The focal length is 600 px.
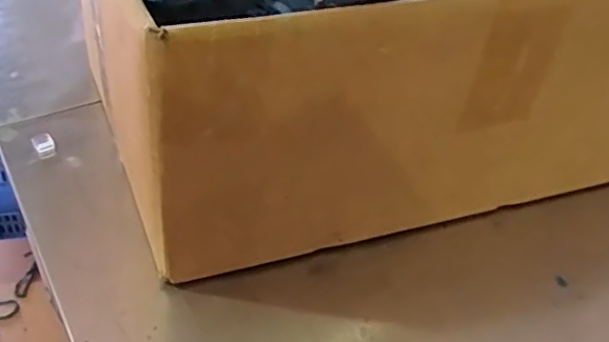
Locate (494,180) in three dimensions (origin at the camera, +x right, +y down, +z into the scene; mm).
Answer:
(144, 7, 505)

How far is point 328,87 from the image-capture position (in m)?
0.369

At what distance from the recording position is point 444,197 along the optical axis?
0.496m

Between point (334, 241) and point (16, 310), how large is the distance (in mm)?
1177

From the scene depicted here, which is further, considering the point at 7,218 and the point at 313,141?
the point at 7,218

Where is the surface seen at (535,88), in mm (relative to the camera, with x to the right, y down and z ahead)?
(153, -56, 448)

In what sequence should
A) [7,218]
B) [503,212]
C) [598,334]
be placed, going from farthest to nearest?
[7,218] > [503,212] > [598,334]

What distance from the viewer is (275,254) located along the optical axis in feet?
1.498

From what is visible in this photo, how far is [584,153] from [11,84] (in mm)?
552

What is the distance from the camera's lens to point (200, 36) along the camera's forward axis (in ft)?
1.029

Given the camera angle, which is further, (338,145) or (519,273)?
(519,273)

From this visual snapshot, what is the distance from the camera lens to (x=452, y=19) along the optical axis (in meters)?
0.377

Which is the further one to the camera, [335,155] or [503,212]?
[503,212]

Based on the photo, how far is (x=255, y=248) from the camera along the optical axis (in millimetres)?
443

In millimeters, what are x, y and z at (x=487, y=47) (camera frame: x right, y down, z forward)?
(110, -77, 403)

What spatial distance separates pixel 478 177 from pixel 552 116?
0.215 feet

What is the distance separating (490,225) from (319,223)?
15.7cm

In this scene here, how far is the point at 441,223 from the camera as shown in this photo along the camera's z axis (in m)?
0.521

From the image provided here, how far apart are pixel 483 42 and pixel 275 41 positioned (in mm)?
141

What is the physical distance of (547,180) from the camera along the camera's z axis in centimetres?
54.0

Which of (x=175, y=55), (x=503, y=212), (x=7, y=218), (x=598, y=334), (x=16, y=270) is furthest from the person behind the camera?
(x=16, y=270)

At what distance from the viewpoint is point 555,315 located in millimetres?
464

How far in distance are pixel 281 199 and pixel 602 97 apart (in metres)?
0.249
